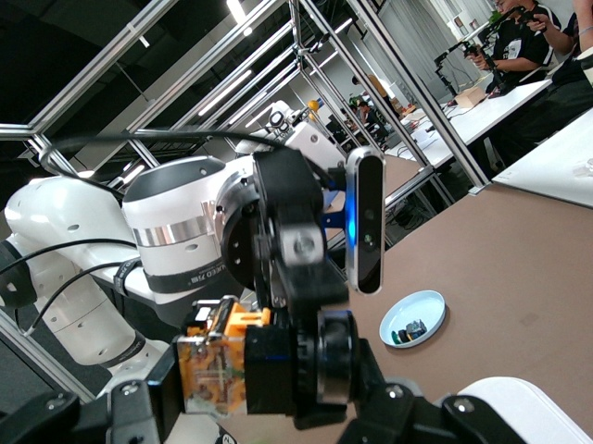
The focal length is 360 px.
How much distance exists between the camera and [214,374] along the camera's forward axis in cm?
12.5

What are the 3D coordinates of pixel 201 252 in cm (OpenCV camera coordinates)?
(-8.4, 2.5, 31.1)

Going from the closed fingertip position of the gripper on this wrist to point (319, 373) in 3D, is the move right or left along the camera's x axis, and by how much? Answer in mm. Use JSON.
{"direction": "right", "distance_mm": 18}

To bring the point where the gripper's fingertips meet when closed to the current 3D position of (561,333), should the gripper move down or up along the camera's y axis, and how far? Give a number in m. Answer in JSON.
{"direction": "down", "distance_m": 0.130}

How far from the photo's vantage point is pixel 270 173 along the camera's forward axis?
17.3 centimetres

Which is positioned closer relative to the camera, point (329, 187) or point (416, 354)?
point (329, 187)

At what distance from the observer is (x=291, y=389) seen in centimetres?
12.7

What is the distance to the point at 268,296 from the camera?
0.20 metres

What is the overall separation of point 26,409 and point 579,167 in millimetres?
1234

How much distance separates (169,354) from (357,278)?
0.11m

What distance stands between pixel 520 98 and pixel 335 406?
8.097 ft

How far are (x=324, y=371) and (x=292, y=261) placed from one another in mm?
43

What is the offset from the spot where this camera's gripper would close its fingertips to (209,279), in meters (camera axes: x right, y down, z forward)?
(-0.068, -0.009, 0.156)

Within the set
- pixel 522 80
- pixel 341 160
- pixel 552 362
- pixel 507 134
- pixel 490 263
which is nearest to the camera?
pixel 341 160

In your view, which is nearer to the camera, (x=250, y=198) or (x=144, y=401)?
(x=144, y=401)

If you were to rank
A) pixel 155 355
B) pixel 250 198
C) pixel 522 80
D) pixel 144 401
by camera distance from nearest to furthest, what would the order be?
pixel 144 401
pixel 250 198
pixel 155 355
pixel 522 80

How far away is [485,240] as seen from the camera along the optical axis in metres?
0.99

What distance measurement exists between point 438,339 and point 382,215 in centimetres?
70.9

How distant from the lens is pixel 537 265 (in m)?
0.78

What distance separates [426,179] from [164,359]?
2.09m

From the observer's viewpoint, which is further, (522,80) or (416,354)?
(522,80)

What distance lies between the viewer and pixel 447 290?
3.020 ft

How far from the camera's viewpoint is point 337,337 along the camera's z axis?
0.425 ft

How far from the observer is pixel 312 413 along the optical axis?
0.430 feet

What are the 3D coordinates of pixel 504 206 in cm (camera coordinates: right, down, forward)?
(61.8, -5.0, 106.9)

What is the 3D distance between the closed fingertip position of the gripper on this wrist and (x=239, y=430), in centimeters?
103.0

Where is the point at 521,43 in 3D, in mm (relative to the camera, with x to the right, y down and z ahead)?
(1515, -1226, 2419)
